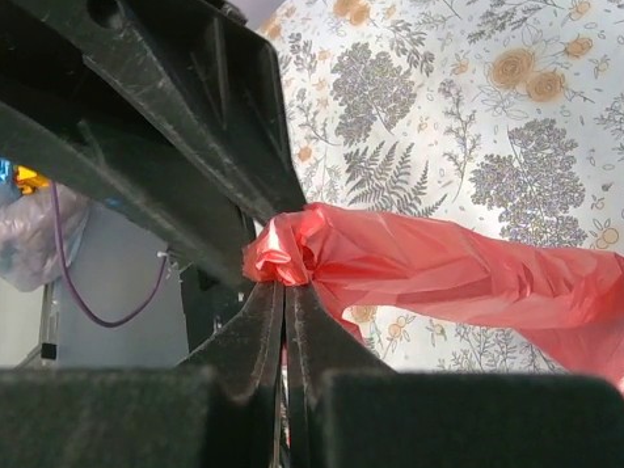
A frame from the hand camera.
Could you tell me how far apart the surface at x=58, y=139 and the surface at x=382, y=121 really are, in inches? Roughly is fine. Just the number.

17

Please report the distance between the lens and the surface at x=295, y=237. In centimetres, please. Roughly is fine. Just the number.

14

